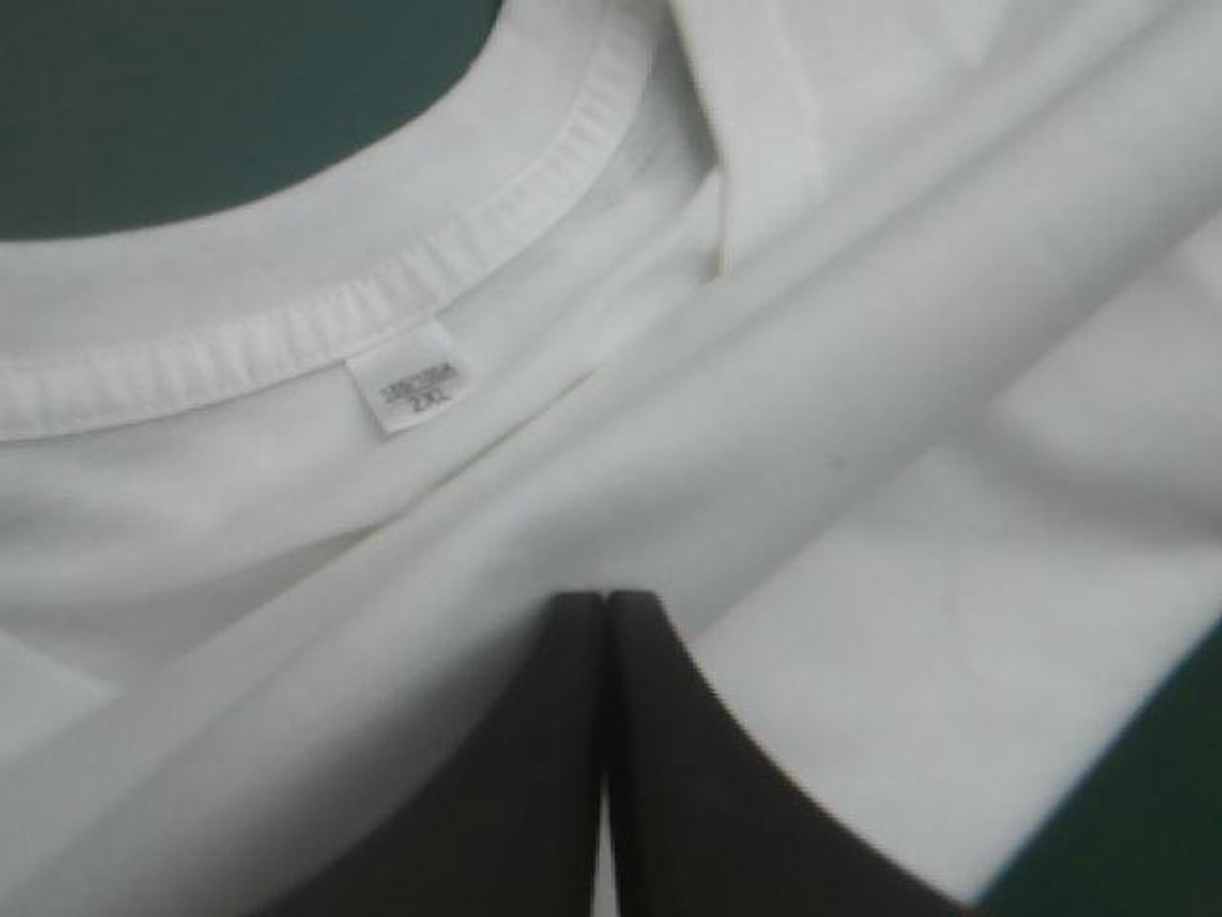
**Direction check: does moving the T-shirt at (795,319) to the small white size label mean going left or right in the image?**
Left.

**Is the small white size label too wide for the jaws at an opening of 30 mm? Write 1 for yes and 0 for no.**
0

